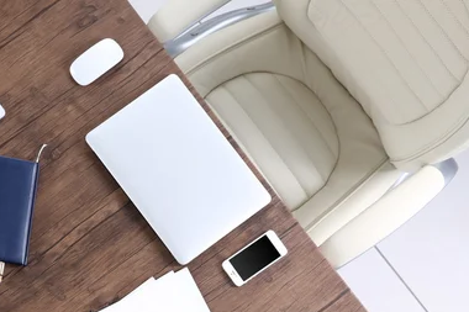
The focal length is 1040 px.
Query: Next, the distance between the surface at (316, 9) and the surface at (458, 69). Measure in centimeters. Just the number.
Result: 34.6
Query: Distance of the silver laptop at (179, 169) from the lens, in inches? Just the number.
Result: 80.1
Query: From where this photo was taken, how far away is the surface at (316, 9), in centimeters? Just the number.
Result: 217.0
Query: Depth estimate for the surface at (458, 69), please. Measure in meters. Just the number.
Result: 1.965
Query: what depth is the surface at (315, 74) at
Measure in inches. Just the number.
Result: 93.6
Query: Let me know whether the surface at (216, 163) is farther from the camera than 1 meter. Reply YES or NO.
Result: YES
